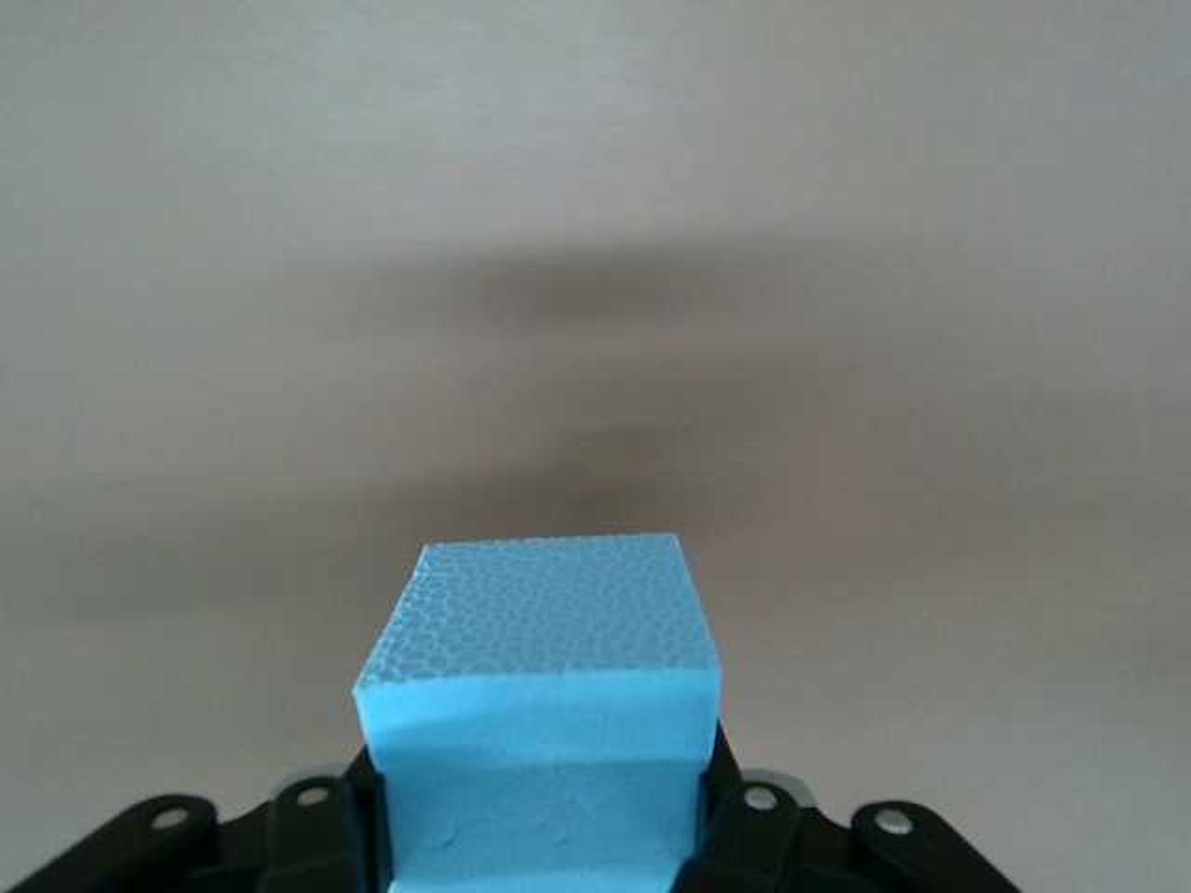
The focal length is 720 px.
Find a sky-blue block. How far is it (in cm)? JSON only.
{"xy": [540, 683], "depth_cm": 13.1}
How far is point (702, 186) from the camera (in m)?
0.28
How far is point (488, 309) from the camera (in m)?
0.29
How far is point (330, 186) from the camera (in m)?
0.27
